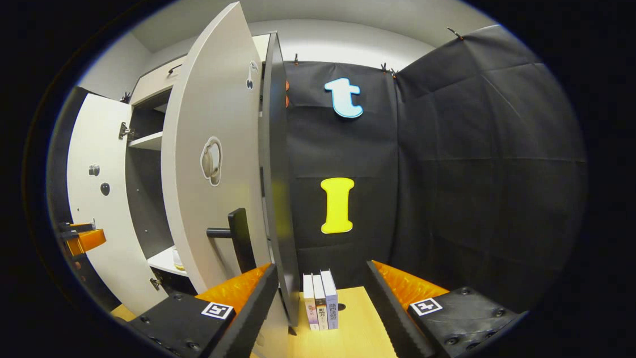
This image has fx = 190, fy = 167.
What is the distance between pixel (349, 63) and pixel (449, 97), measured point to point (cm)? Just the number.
72.9
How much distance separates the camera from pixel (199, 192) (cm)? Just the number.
12.6
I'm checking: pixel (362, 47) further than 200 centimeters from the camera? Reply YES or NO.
NO
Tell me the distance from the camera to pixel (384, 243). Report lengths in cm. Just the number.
99.7
